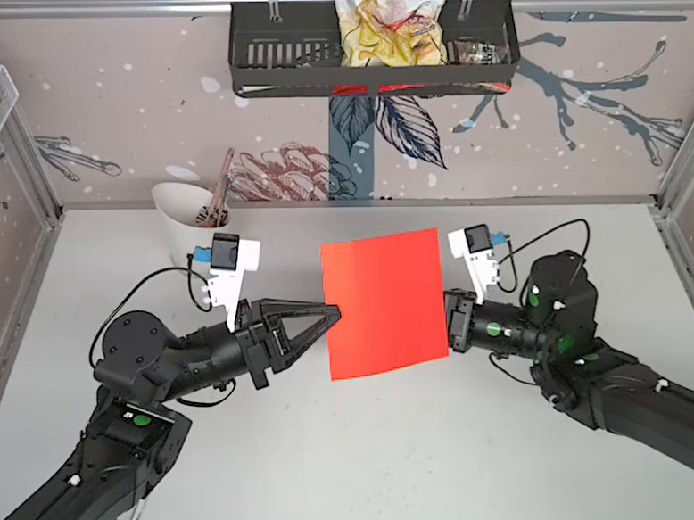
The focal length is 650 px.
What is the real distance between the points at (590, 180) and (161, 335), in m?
0.97
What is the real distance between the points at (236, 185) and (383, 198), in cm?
28.7
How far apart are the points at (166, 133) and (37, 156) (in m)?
0.24
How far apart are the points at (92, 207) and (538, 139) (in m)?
0.86
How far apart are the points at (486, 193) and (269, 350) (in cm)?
76.4
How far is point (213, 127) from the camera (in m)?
1.17
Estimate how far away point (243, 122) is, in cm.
115.7
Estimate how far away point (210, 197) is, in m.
1.10
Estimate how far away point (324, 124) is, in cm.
116.9
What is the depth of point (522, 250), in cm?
74.6
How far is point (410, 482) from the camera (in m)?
0.90
